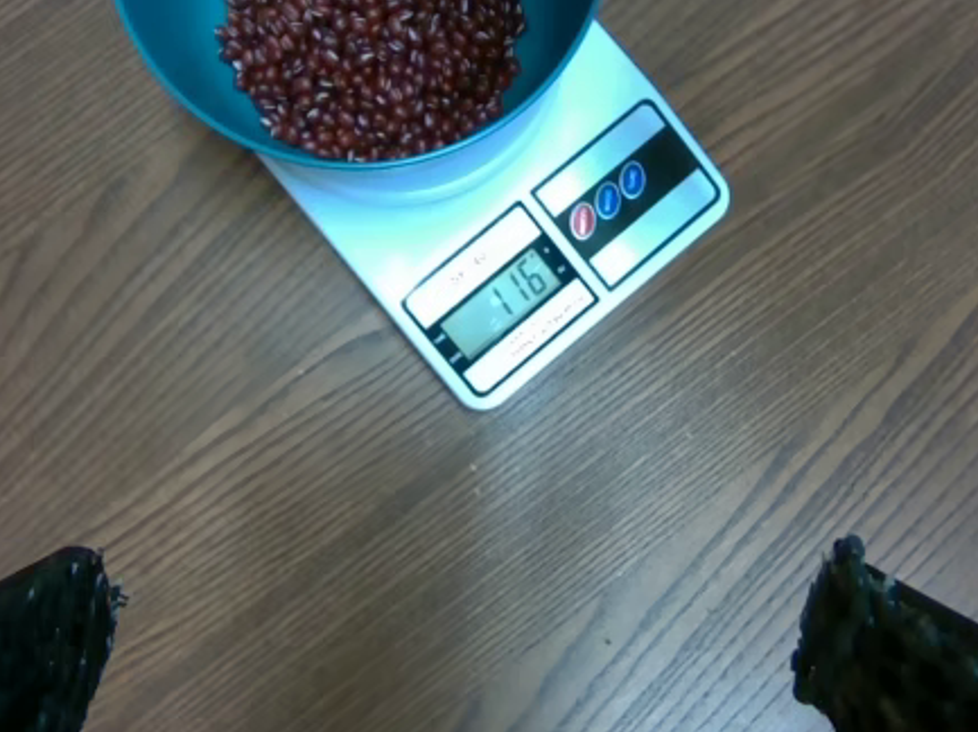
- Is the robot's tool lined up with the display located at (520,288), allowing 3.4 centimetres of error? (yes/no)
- No.
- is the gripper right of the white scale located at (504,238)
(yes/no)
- No.
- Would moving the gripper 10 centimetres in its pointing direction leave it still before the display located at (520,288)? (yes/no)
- Yes.
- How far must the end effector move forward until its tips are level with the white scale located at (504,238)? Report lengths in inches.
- 9 inches.
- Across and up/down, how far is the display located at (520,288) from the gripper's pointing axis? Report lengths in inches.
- Right by 1 inch, then down by 2 inches.
